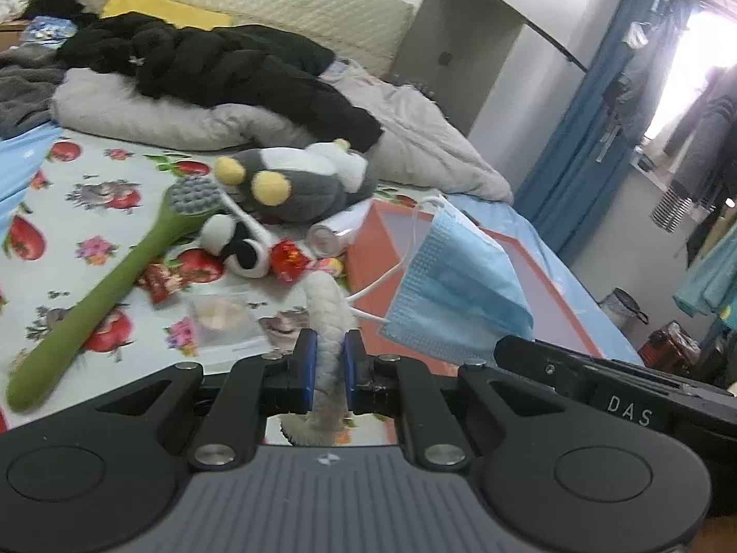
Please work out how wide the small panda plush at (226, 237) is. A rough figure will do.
5cm

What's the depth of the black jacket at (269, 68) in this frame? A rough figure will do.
77cm

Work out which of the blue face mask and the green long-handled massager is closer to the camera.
the blue face mask

